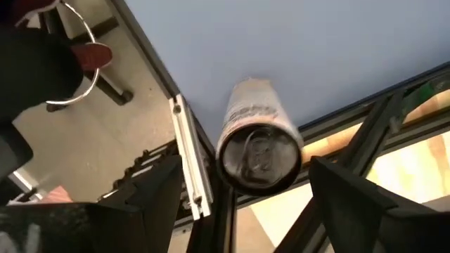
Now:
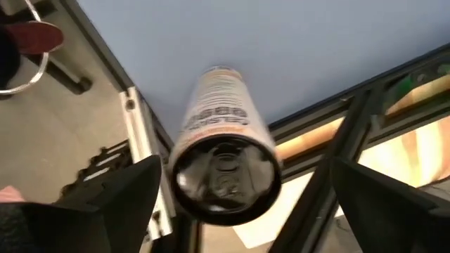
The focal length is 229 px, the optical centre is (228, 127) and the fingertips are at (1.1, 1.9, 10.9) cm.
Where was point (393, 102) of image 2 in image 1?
[413, 108]
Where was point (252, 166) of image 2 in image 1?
[280, 148]
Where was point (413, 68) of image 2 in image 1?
[434, 76]
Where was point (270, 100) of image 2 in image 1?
[297, 106]
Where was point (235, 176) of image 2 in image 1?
[267, 156]
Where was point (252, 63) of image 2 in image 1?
[280, 74]
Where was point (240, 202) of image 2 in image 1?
[269, 177]
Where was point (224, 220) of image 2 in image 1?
[257, 192]
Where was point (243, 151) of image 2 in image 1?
[272, 136]
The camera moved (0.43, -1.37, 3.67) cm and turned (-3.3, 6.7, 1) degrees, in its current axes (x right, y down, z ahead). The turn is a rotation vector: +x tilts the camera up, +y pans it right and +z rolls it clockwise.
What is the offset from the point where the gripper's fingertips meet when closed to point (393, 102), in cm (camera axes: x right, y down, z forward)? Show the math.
Same point in image 1: (413, 108)
Lens distortion: small
With the camera's turn undone = (413, 108) rotated by (3.3, -6.7, -1) degrees = (373, 94)
Shift in x = 373 − 393 = -20 px
Pixels from centre = 373 − 228 = 145 px
Depth = (focal length × move right − pixels from centre × move ahead) / shift = (229 × 0.43 − 145 × 3.67) / (-20) = (98.47 − 532.15) / (-20) = -433.68 / (-20) = 21.7 cm
Right of the camera ≈ 15.8 cm
Down from the camera ≈ -2.4 cm
Offset = (right, down, depth) − fingertips = (15.8, -2.4, 21.7) − (1.1, 1.9, 10.9) = (14.7, -4.3, 10.8) cm
If I closed now, would that point be between the fingertips? no
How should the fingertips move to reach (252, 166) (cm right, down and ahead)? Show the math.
Same point in image 1: (280, 148)
Lens distortion: small
With the camera's turn undone = (280, 148) rotated by (3.3, -6.7, -1) degrees = (253, 134)
Shift in y = 134 − 166 = -32 px
Pixels from centre = 134 − 127 = 7 px
Depth = (focal length × move down − pixels from centre × move ahead) / shift = (229 × (-1.37) − 7 × 3.67) / (-32) = (-313.73 − 25.69) / (-32) = -339.42 / (-32) = 10.6 cm
Right of the camera = (x − centre x) × depth / focal length = (252 − 228) × 10.6 / 229 = 1.1 cm
Down from the camera = (y − centre y) × depth / focal length = (166 − 127) × 10.6 / 229 = 1.8 cm
Offset = (right, down, depth) − fingertips = (1.1, 1.8, 10.6) − (1.1, 1.9, 10.9) = (0.0, -0.1, -0.3) cm
If I closed now, would that point be between the fingertips? yes
